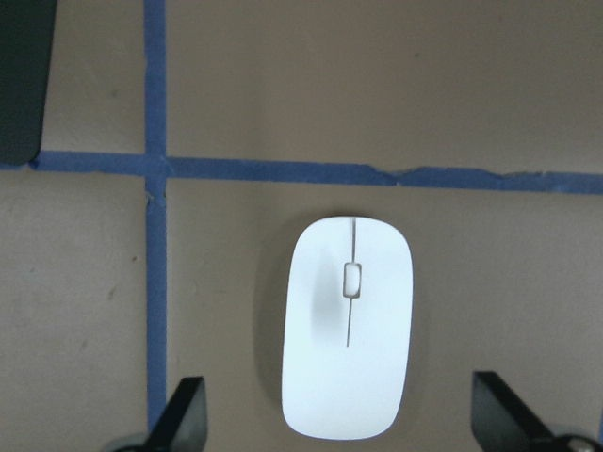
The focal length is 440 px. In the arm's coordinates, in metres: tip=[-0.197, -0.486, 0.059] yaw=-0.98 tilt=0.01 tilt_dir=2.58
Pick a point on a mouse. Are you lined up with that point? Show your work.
Mouse: pixel (347, 324)
Going straight down, the gripper lands at: (330, 346)
Error right in the picture: about 0.007 m
Error up in the picture: about 0.011 m
Picture right, in the arm's axes = (cos(yaw), sin(yaw)) = (cos(-0.98), sin(-0.98)) = (0.557, -0.830)
Picture up, in the arm's axes = (-sin(yaw), cos(yaw)) = (0.830, 0.557)
Move = error right * picture right + error up * picture up = 0.007 * (0.557, -0.830) + 0.011 * (0.830, 0.557) = (0.013, 0.000) m
New position = tip + move = (-0.197, -0.486) + (0.013, 0.000) = (-0.184, -0.486) m
Length of the move = sqrt(0.013^2 + 0.000^2) = 0.013 m
Lined up (within 0.02 m)? 0.013 < 0.02, so yes
